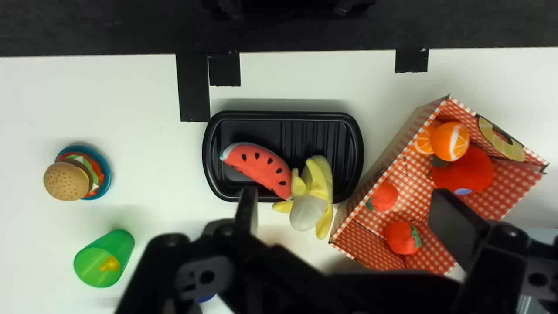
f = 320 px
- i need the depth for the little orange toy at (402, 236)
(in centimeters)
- The camera is 51.5 cm from the little orange toy at (402, 236).
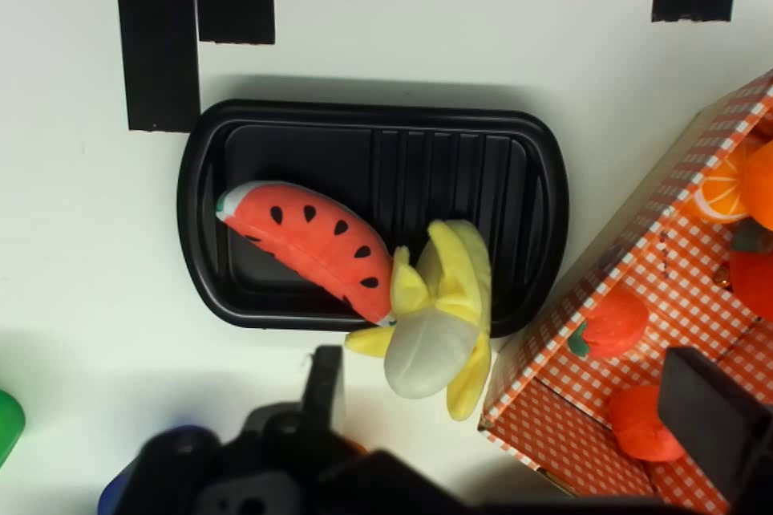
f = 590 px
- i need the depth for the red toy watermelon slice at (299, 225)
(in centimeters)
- The camera is 37.0 cm from the red toy watermelon slice at (299, 225).
